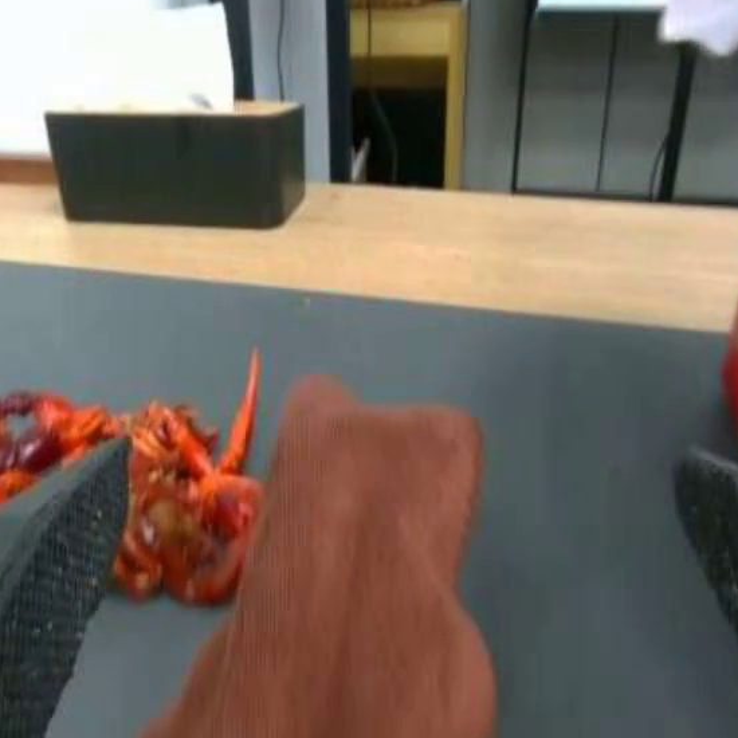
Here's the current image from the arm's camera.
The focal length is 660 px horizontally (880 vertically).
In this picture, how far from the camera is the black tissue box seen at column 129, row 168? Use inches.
24.2
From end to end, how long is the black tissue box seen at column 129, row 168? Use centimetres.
23.9
